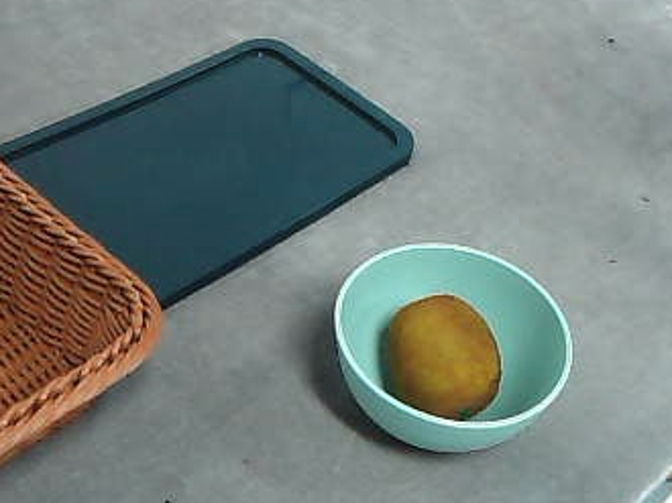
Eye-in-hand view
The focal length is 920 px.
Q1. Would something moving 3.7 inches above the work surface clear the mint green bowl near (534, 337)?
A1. yes

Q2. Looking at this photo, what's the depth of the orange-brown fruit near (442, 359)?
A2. 18.2 inches

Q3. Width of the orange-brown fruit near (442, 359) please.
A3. 2.3 inches

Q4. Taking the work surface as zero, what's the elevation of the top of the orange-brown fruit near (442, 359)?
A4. 1.7 inches

